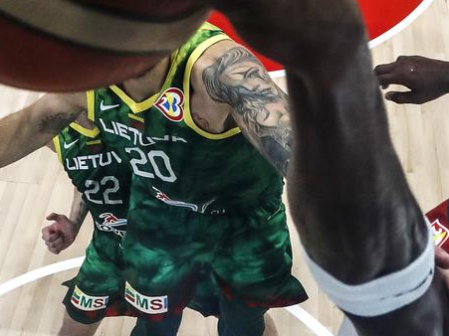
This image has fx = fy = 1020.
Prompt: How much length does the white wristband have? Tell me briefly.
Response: The longest visible dimension of the white wristband is 12.4 centimetres.

